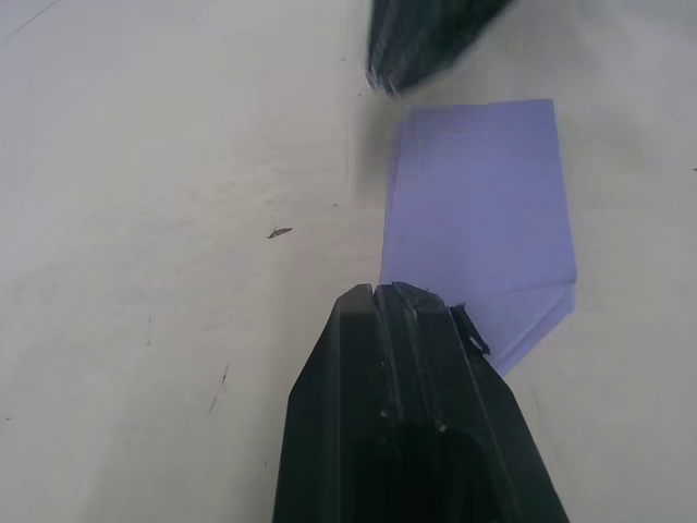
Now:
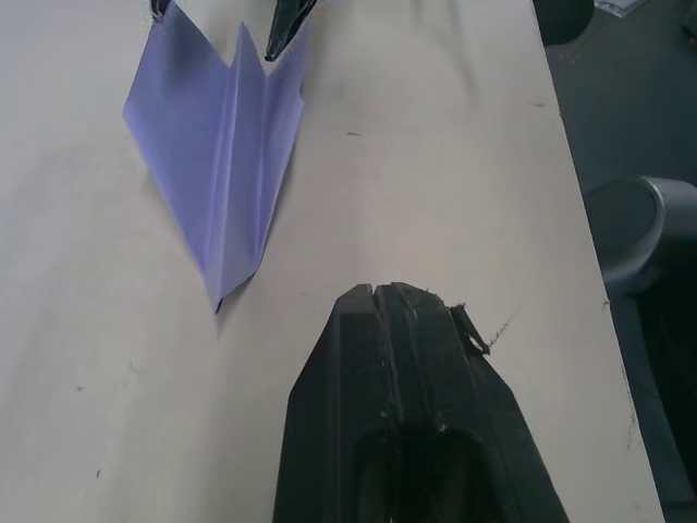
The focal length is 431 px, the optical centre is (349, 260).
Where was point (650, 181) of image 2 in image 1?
out of view
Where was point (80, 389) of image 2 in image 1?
out of view
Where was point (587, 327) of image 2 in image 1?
out of view
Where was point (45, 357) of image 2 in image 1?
out of view
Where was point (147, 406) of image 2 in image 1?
out of view
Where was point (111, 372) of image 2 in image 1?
out of view
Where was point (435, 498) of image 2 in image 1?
on the gripper
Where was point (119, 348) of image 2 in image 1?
out of view
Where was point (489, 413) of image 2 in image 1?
on the gripper
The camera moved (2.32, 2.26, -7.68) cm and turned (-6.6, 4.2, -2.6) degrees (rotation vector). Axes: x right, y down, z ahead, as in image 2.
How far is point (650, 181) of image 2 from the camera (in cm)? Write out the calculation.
In image 1: out of view, so can't triangulate
Depth ~ 33.7 cm
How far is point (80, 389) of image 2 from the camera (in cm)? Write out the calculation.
In image 1: out of view, so can't triangulate
Depth ~ 15.1 cm
